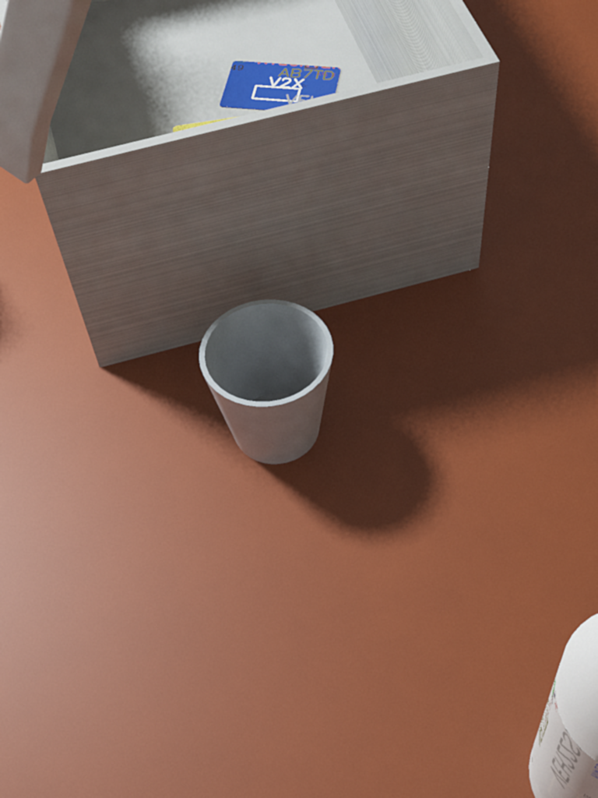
lens-to-card at (276,84) distance: 34.8 inches.
the cup at (269,369) to the card at (276,84) dist: 11.4 inches.
direct distance the spot at (359,75)–the spot at (532,724): 20.3 inches.
depth to the cup at (269,369): 27.6 inches.
camera distance the spot at (359,75) minus the spot at (47,421): 6.5 inches.
